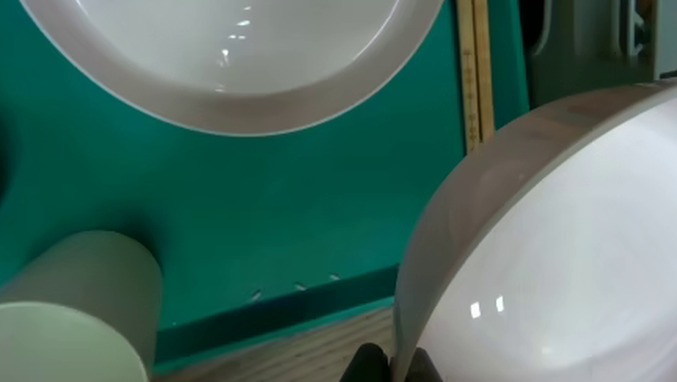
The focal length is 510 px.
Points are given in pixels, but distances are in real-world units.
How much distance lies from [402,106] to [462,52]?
40mm

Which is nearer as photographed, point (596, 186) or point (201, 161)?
point (596, 186)

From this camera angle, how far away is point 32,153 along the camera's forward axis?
25.3 centimetres

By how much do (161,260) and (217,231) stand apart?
0.108 feet

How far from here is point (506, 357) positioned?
0.429 ft

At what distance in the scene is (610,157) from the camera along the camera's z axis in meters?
0.116

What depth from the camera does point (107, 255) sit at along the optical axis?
242 millimetres

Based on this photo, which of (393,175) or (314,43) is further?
(393,175)

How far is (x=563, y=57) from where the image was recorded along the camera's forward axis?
0.222 meters

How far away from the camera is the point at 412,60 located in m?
0.255

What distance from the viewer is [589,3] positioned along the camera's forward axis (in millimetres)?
200

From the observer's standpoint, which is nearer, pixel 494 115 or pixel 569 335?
pixel 569 335

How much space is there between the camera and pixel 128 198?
0.869 feet

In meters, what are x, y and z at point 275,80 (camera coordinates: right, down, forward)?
(-0.029, -0.053, 0.249)

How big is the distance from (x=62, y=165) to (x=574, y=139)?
247 millimetres

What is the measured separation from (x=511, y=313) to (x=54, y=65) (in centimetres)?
22.3

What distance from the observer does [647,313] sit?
0.133 meters

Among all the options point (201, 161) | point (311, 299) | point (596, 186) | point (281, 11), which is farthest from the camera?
point (311, 299)

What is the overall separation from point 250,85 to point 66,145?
9.0 centimetres

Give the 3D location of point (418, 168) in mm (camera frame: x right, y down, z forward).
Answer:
(44, -12, 275)

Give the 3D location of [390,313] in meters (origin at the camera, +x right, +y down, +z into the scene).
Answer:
(0.032, 0.075, 0.310)

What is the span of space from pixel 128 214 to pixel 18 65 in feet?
0.267

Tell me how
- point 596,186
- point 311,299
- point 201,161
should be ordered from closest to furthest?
point 596,186 < point 201,161 < point 311,299
